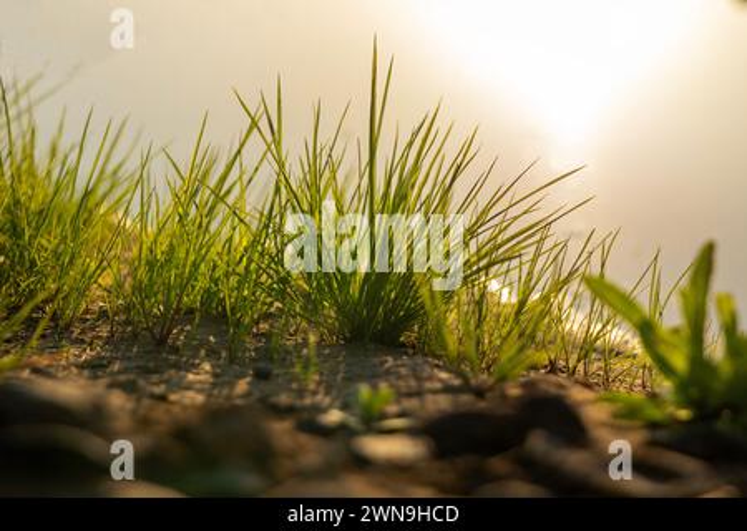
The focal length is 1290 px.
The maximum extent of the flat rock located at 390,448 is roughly 42mm.
